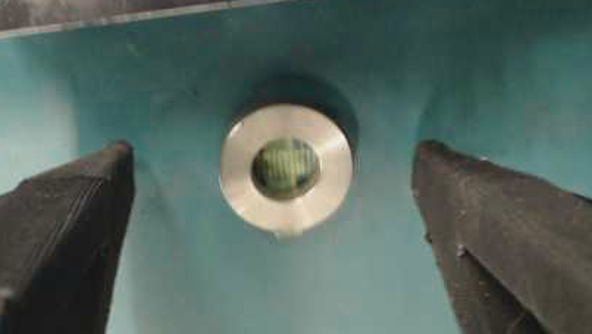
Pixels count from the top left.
Prompt: How wide should I open the fingers to get around the small silver metal washer, in cm? No need to be exact. Spell it out.
Response: two centimetres

